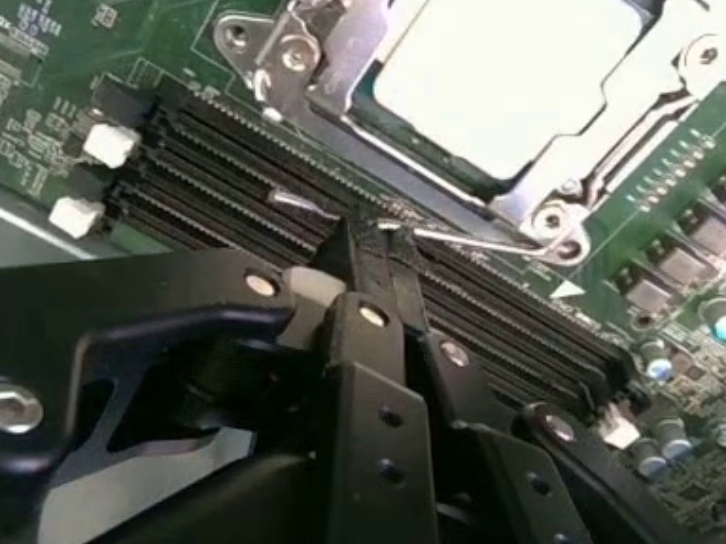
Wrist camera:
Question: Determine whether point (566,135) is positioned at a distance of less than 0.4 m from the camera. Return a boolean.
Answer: true

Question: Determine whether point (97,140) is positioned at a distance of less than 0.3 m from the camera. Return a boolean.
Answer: true

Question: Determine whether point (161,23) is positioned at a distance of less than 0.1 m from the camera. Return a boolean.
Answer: false

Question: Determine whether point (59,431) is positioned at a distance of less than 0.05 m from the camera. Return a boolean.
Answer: false

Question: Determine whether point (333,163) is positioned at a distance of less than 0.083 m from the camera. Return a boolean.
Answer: false

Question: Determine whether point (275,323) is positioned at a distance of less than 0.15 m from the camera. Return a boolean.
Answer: true

